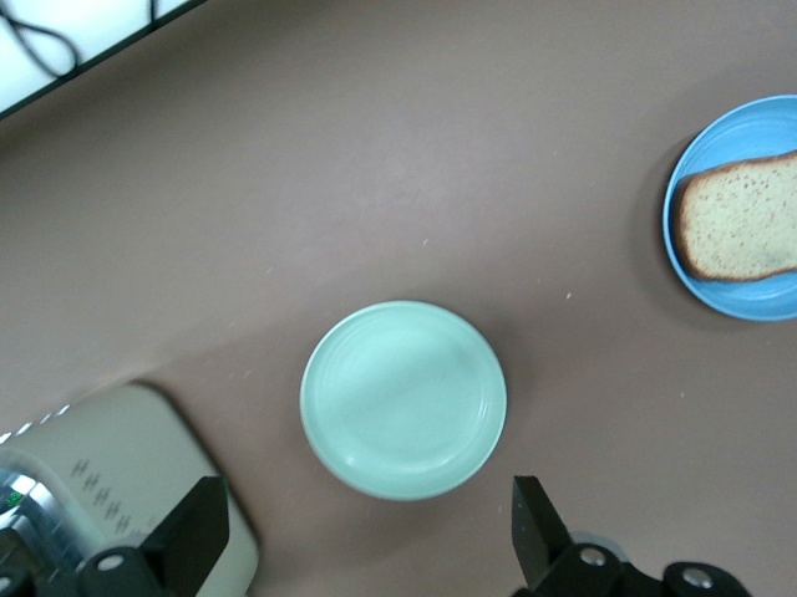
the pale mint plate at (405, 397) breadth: 20 centimetres
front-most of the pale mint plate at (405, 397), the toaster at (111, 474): the toaster
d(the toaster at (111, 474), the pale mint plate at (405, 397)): 26 centimetres
